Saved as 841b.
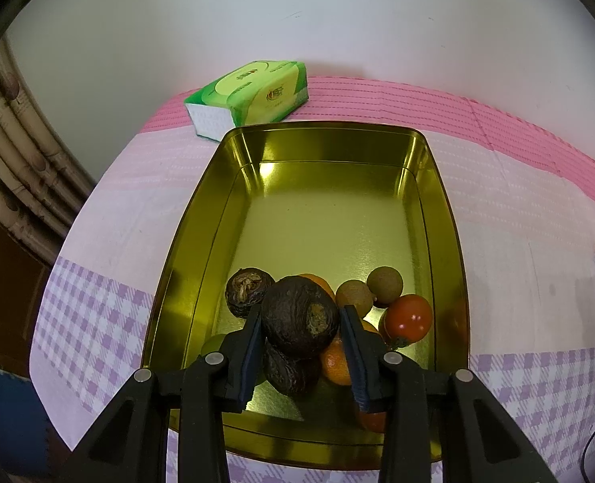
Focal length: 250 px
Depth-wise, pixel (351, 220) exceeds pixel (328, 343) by 0.09m.
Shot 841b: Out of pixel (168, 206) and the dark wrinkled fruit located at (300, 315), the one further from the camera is pixel (168, 206).
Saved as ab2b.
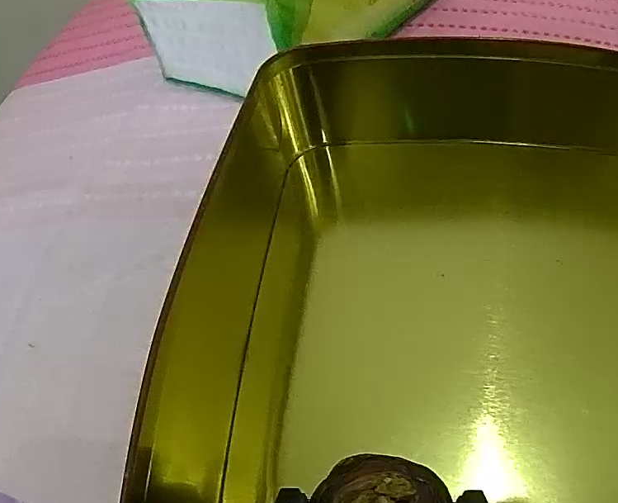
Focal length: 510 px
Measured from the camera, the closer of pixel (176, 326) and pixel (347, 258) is pixel (176, 326).
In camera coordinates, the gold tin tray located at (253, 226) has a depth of 0.15m.
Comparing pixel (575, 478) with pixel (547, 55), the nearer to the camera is pixel (575, 478).
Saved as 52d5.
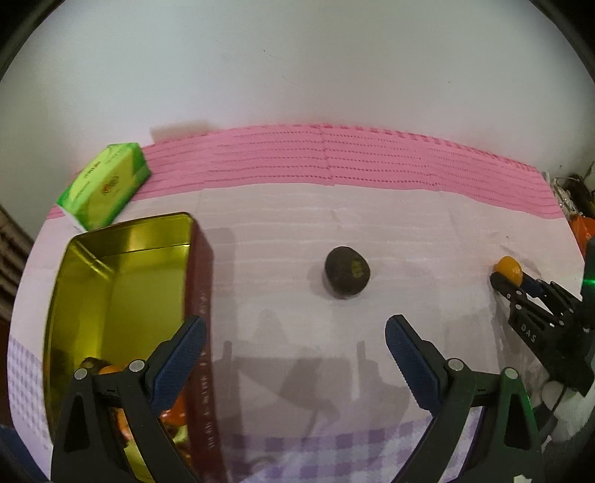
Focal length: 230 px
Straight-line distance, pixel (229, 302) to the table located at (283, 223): 0.09m.
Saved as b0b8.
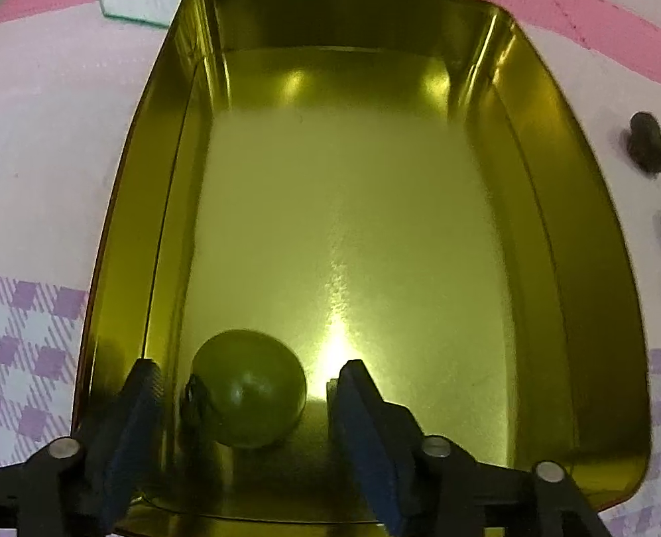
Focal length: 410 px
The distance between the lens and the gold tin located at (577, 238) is 0.15m.
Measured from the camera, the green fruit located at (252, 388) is 0.11m away.
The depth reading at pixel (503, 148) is 0.20m.
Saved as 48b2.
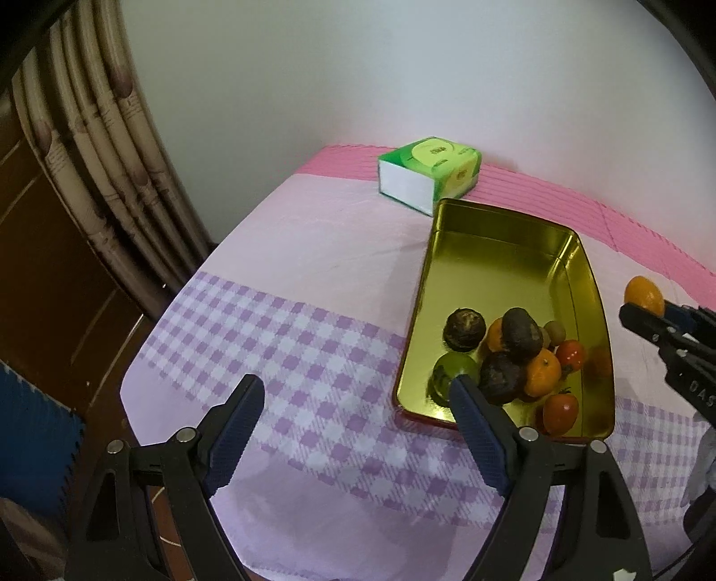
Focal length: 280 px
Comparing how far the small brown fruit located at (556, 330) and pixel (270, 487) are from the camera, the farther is the small brown fruit located at (556, 330).
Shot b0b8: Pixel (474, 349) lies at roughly 0.15m from the camera.
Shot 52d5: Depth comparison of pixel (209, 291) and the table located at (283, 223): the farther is the table located at (283, 223).
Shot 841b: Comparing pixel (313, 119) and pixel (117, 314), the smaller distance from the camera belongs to pixel (117, 314).
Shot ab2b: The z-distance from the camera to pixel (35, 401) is 0.16m.
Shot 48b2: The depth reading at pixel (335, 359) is 0.23m.
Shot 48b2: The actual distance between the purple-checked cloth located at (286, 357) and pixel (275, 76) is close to 0.58m.
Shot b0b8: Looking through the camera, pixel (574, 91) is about 0.23m away.
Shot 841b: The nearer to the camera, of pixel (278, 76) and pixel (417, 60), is pixel (278, 76).
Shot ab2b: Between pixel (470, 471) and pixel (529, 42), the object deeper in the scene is pixel (529, 42).
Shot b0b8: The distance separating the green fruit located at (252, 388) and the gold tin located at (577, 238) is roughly 0.14m.
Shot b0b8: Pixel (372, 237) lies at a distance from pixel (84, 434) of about 0.13m.
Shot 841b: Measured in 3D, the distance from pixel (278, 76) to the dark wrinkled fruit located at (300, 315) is 0.27m.
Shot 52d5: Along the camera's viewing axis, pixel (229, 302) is 0.18m out.
